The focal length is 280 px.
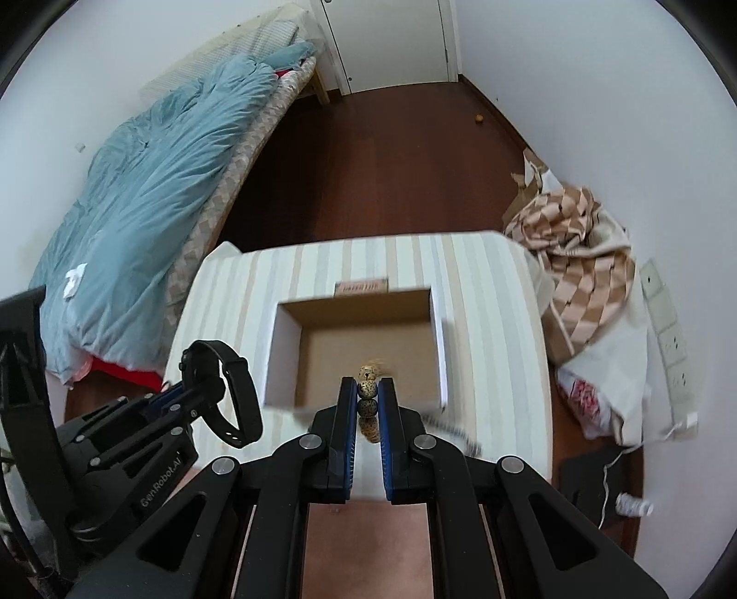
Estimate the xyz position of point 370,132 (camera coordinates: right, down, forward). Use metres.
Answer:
(0.023, -1.032, 1.385)

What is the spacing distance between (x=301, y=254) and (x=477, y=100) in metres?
1.86

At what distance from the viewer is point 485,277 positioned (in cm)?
35.0

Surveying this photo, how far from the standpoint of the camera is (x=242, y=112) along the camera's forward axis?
680mm

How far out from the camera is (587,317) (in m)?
0.51

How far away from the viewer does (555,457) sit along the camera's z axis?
55.5cm

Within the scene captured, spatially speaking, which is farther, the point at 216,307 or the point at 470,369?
the point at 216,307

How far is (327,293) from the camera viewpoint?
0.39 m

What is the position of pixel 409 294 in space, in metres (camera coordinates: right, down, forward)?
(0.045, -0.019, 0.295)

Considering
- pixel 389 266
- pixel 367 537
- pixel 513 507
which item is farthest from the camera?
pixel 389 266

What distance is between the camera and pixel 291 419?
1.055 ft

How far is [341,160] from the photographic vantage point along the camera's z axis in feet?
4.23

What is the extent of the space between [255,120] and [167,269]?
0.69m

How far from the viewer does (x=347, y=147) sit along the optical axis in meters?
1.34

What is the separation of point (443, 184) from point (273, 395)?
109.4 centimetres

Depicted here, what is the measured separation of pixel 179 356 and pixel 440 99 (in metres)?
2.03

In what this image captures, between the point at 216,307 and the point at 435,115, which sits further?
the point at 435,115
